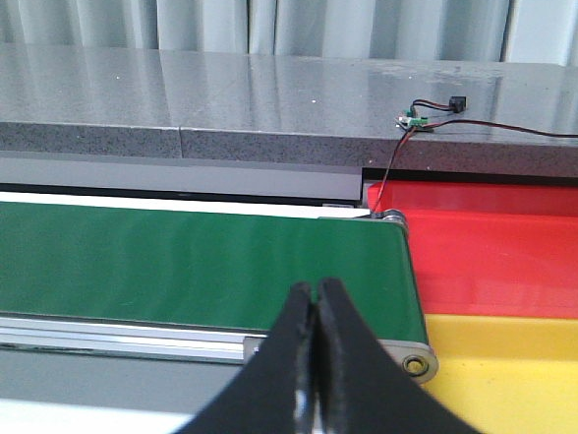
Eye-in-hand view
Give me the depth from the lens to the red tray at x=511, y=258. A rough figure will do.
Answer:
Approx. 0.50 metres.
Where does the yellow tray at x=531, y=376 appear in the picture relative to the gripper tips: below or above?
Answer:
Below.
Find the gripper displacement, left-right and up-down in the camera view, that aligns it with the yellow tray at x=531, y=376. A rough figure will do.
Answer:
Right by 0.15 metres; down by 0.18 metres.
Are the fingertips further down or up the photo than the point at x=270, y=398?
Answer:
Up.
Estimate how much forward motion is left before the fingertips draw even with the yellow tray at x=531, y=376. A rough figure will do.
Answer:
Approx. 0.19 metres.
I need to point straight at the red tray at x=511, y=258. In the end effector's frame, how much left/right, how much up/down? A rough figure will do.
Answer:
Right by 0.20 metres; down by 0.17 metres.
